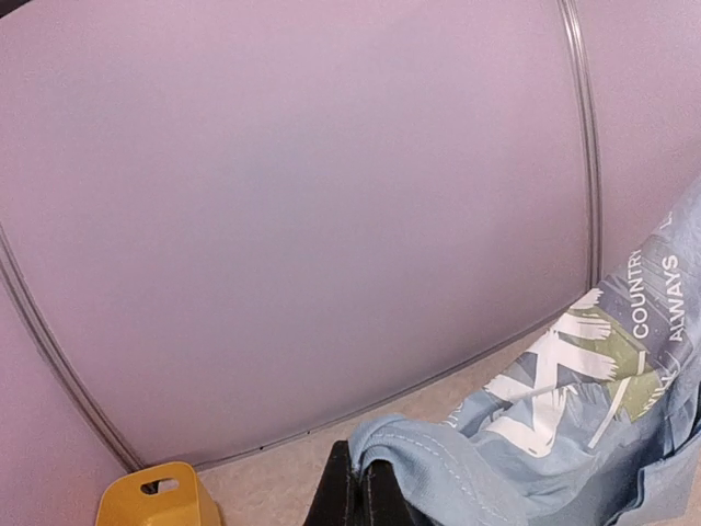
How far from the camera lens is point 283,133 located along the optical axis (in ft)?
1.909

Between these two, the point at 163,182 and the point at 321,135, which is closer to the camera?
the point at 163,182

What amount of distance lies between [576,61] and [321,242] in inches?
27.73

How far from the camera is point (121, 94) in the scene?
48.2cm

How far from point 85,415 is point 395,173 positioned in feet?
2.449

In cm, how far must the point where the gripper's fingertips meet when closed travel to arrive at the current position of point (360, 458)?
1.0

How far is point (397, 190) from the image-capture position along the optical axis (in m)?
0.670

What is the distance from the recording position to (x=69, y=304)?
548 mm

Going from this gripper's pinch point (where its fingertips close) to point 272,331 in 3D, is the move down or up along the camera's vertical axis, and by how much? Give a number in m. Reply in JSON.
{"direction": "down", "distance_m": 0.071}

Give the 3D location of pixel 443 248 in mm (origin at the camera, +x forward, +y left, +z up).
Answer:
(734, -177, 30)

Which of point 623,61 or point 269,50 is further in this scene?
point 623,61

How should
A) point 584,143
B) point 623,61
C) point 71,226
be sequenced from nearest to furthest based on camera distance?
point 71,226 < point 623,61 < point 584,143

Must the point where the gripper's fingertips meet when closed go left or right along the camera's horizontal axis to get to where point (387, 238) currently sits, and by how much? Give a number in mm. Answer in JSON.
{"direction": "right", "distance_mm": 63}

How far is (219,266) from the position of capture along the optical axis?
61.6 centimetres

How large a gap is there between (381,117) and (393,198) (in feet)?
0.471

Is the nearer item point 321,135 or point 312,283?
point 321,135

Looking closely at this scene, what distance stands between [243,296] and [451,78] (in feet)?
1.764

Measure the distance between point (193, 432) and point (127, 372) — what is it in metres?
0.187

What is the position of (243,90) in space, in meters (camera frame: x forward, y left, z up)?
(0.542, 0.166, 0.268)

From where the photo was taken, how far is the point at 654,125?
0.586 metres

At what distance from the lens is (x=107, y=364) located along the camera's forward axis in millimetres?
600

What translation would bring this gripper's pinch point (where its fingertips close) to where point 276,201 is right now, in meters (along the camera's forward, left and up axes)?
(0.519, 0.122, 0.152)

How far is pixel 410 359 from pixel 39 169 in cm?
78.8

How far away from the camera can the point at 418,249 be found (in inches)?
28.31

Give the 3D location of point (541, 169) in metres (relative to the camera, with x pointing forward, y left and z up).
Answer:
(0.754, -0.412, 0.205)

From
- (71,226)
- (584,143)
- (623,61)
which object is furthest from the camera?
(584,143)

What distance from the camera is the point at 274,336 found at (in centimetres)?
68.5
